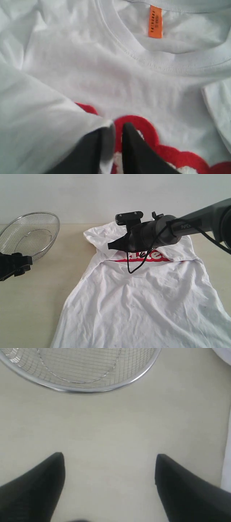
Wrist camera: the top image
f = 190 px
What is the Euclidean distance from the gripper fingertips to the ribbed collar at pixel column 165, row 58?
A. 0.20m
B. 0.10m
=> B
Please say distance from gripper finger tip until the red lettering at pixel column 145, row 128.
A. 0.09m
B. 0.02m
C. 0.04m
D. 0.17m
=> C
Which direction along the image's vertical axis must the gripper shift to point at the orange neck tag at pixel column 155, row 21?
A. up
B. down
=> A
How far laterally do the gripper fingers have to travel to be aligned with the orange neck tag at pixel column 155, row 21?
A. left 0.05m
B. right 0.05m
=> B
In the direction the gripper is pointing, how far off is the orange neck tag at pixel column 155, row 21?
A. 0.28m
B. 0.19m
C. 0.08m
D. 0.12m
=> D
